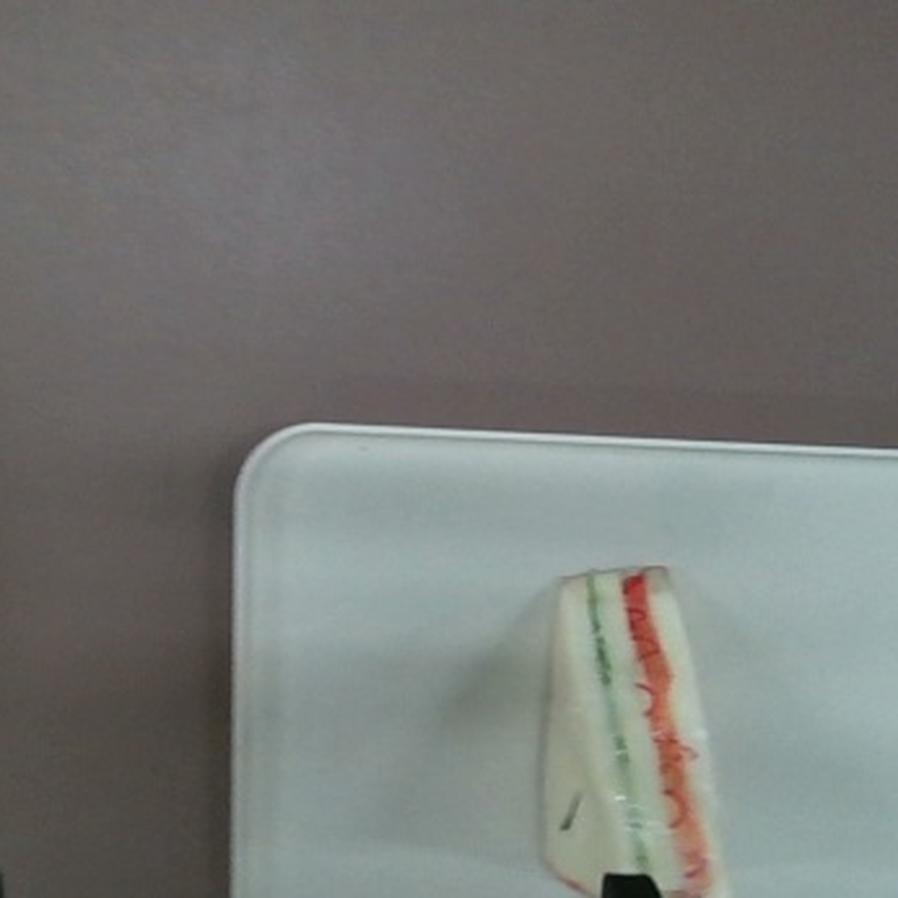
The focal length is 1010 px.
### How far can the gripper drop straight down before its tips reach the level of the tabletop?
27.9 cm

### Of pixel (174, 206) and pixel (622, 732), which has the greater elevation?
pixel (622, 732)

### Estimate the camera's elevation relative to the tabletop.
42.4 cm

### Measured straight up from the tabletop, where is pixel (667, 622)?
2.0 cm

